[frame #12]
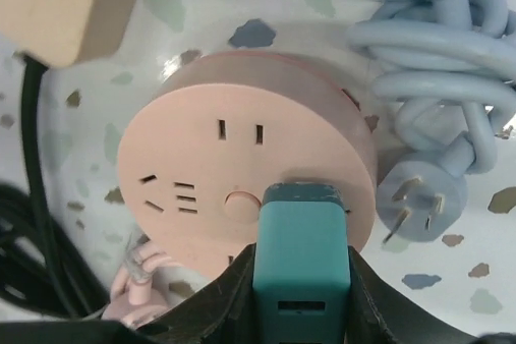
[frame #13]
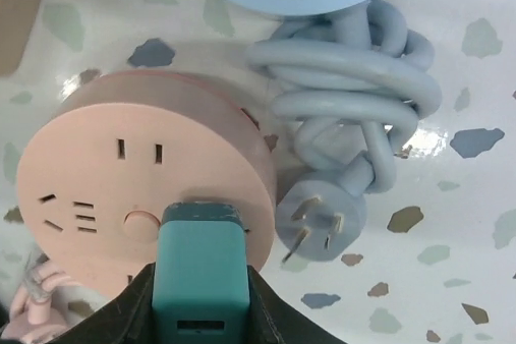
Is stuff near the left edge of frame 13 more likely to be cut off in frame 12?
No.
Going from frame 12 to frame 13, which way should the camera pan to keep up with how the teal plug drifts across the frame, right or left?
Left.
